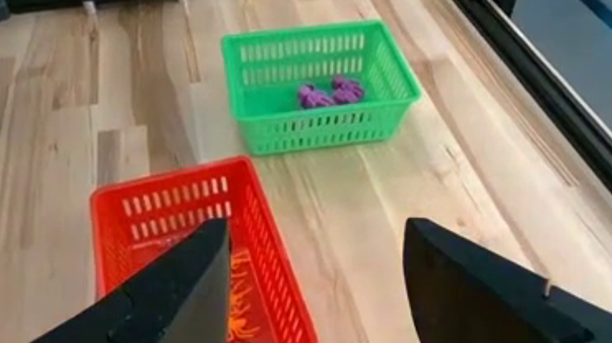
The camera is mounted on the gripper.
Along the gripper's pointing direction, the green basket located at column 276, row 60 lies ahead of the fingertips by 40.5 cm.
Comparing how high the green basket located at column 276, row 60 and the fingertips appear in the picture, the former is higher.
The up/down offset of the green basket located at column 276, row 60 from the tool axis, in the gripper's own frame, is 4.4 cm down.
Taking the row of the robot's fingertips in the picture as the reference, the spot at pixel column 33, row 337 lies below it.
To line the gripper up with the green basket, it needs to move 1.0 cm to the left.
